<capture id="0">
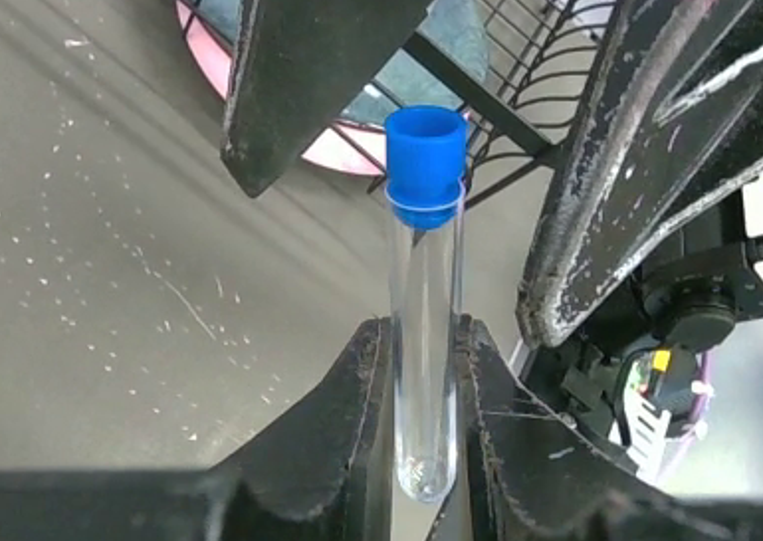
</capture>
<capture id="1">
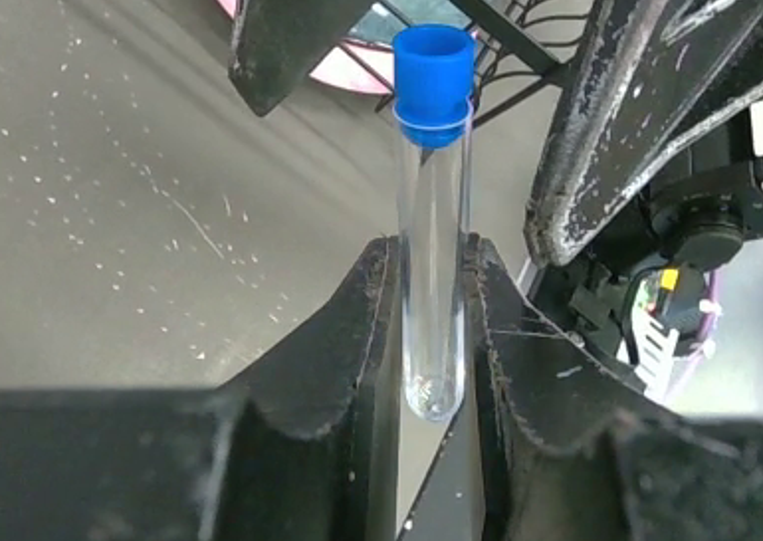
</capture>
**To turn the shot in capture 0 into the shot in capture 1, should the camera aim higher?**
No.

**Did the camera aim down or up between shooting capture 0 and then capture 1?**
Down.

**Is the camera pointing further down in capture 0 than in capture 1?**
No.

